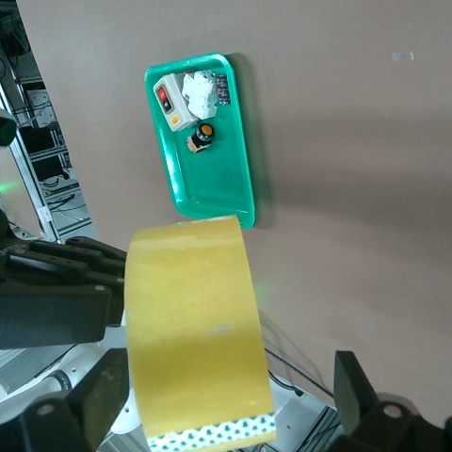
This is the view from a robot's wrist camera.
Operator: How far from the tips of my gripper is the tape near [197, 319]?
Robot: roughly 30 millimeters
